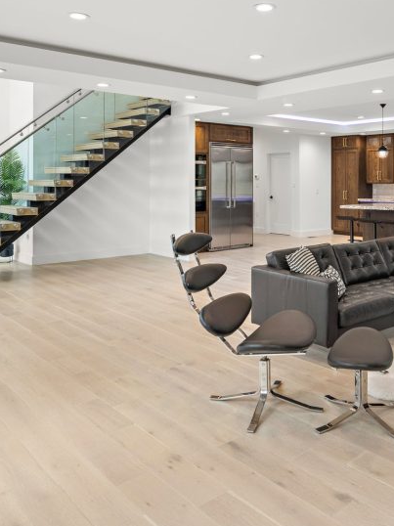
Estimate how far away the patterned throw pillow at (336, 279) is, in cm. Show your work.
Edge pixels: (325, 268), (345, 294)
True span: about 28.3 cm
Apparent span = sqrt((345 - 325)^2 + (294 - 268)^2) = 33 px
Focal length: about 520 px
Depth = focal length * true span / apparent span = 520 * 28.3 / 33 = 445.9 cm
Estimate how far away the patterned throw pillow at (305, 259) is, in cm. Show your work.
Edge pixels: (286, 263), (318, 263)
True span: about 27.8 cm
Apparent span = 318 - 286 = 32 px
Depth = focal length * true span / apparent span = 520 * 27.8 / 32 = 451.8 cm
